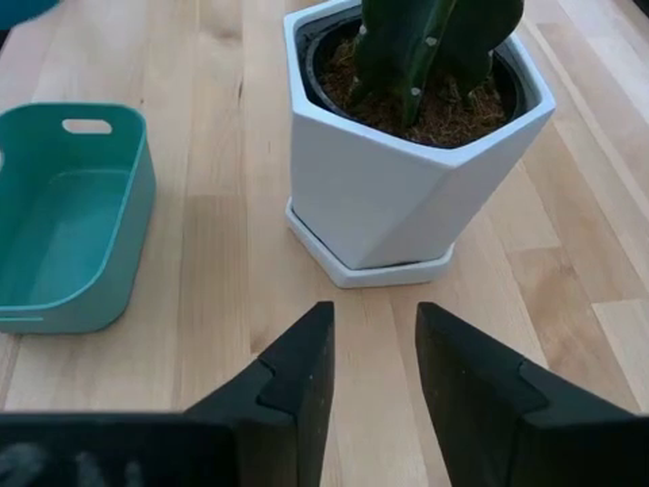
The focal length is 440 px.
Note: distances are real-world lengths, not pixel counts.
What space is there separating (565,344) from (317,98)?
226 millimetres

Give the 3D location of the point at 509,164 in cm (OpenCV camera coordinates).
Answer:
(9.7, -4.2, 22.6)

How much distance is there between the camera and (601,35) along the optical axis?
480 millimetres

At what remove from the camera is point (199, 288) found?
0.983 ft

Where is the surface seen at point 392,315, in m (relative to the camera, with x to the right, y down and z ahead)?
(0.046, 0.048, 0.293)

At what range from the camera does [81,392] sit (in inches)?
10.26

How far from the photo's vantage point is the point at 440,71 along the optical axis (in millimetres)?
208

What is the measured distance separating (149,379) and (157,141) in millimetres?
203

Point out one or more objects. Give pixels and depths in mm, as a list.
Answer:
- basket (43, 232): 319 mm

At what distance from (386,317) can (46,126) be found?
0.905ft

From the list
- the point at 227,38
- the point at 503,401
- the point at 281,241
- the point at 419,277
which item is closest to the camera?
the point at 503,401

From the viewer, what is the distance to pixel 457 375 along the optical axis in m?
0.077

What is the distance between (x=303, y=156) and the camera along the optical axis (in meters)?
0.223

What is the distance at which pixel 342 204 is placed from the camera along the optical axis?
24.0cm

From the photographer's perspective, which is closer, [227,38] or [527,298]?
[527,298]

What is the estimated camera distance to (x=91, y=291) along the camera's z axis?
0.238 meters

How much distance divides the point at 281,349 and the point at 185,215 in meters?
0.276

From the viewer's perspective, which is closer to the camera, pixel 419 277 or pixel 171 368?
pixel 171 368
